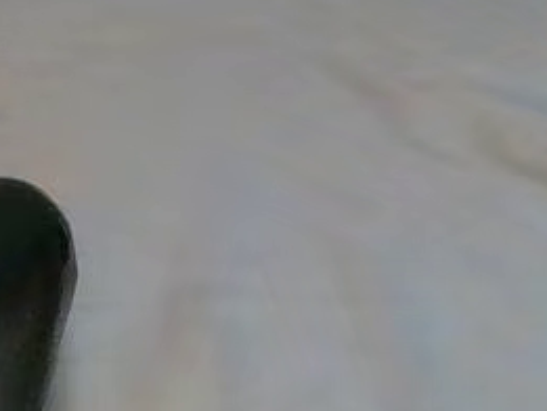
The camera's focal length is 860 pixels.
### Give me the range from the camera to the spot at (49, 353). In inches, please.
3.7

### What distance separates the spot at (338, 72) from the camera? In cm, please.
71.7

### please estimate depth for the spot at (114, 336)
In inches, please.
16.2

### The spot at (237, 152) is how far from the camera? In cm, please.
58.5

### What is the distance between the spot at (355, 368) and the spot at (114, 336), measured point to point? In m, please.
0.116

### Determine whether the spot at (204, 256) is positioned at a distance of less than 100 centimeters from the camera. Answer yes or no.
yes

